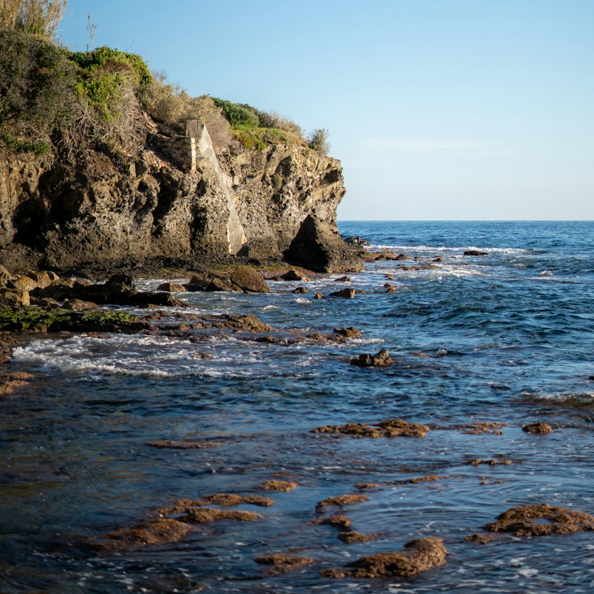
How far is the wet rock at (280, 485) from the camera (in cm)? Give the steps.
Edges: (262, 485), (297, 486)
Actual span ≈ 36.1 cm
Span in pixels = sqrt((297 - 262)^2 + (486 - 485)^2) = 35 px
Focal length ≈ 760 px
Distance from the camera = focal length * actual span / span in pixels = 760 * 36.1 / 35 = 783.9 cm
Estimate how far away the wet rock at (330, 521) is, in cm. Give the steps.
Edges: (315, 519), (352, 528)
Actual span ≈ 33.0 cm
Span in pixels = sqrt((352 - 315)^2 + (528 - 519)^2) = 38 px
Distance from the camera = focal length * actual span / span in pixels = 760 * 33.0 / 38 = 660.0 cm
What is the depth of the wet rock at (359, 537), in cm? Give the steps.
Edges: (337, 535), (376, 535)
Actual span ≈ 32.3 cm
Span in pixels = 376 - 337 = 39 px
Distance from the camera = focal length * actual span / span in pixels = 760 * 32.3 / 39 = 629.4 cm
